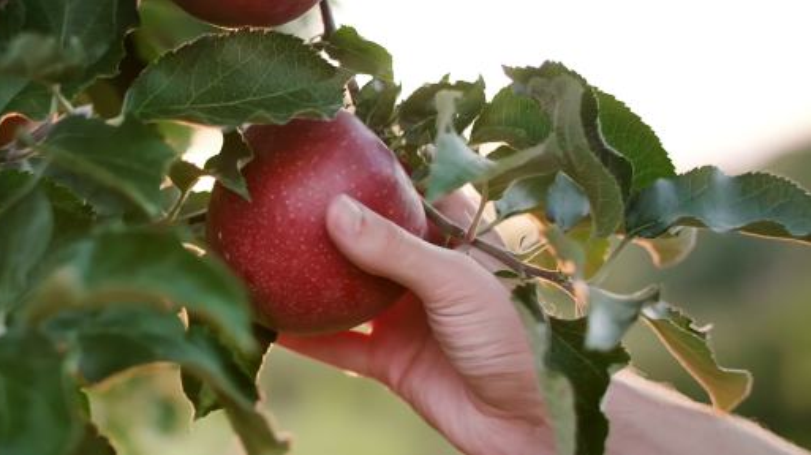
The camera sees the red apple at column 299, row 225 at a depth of 60.9 centimeters.
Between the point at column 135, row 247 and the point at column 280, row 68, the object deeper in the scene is the point at column 280, row 68.
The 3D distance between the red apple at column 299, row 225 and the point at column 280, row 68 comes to 6.1 centimeters.
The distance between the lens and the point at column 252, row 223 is 61.0 centimeters.
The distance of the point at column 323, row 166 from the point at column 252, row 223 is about 3.1 centimeters.
